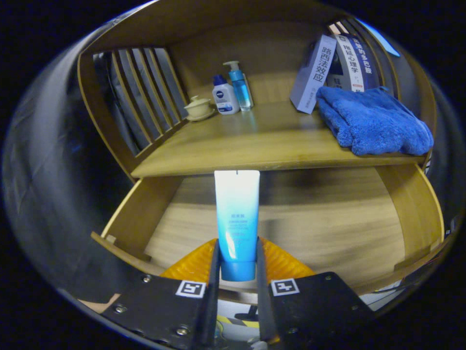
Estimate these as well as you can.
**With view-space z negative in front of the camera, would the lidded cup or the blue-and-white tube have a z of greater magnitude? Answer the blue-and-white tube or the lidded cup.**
the lidded cup

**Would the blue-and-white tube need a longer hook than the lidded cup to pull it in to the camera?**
no

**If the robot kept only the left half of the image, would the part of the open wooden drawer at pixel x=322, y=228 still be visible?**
no

